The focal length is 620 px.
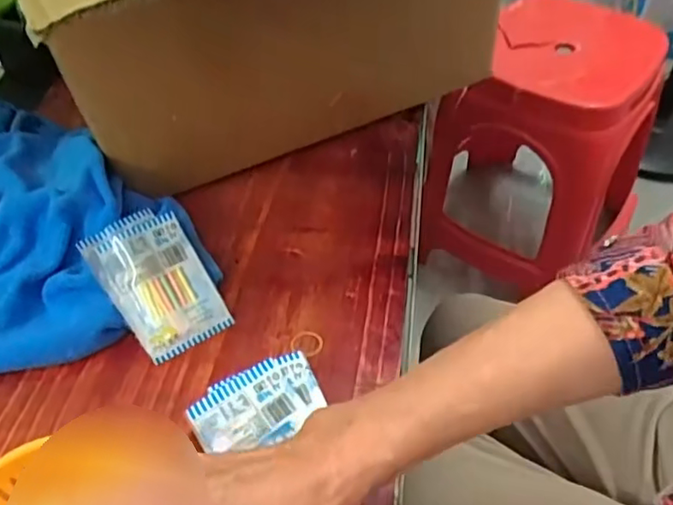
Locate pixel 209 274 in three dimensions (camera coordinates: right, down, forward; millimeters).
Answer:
(-102, 18, 494)

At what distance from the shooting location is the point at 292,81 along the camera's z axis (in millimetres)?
519

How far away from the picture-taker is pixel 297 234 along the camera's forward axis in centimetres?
53.7

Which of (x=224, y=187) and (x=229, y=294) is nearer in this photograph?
(x=229, y=294)

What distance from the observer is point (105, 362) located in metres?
0.465

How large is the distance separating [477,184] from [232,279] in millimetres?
1048

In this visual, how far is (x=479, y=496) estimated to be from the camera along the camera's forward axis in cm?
45.6

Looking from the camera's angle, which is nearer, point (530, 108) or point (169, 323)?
point (169, 323)

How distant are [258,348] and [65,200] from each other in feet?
0.618

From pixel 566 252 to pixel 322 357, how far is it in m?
0.741

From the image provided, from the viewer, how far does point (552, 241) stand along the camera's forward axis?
106.9 cm

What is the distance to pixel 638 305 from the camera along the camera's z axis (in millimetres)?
288

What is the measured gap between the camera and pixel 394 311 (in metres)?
0.481

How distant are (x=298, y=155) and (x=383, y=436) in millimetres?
368

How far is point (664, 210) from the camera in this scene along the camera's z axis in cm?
135.0

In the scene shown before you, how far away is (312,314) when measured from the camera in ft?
1.584

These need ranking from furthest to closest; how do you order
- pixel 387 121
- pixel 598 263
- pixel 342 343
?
pixel 387 121 → pixel 342 343 → pixel 598 263

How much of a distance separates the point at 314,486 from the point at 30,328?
0.988 feet

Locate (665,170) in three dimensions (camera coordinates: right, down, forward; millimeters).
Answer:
(711, -177, 1331)

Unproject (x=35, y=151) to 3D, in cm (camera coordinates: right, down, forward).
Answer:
(-26.4, -8.8, 54.1)

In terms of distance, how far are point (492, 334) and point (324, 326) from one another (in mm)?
190

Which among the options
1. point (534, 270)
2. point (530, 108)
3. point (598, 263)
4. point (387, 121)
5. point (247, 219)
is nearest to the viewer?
point (598, 263)

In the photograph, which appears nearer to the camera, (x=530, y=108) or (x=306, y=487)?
(x=306, y=487)
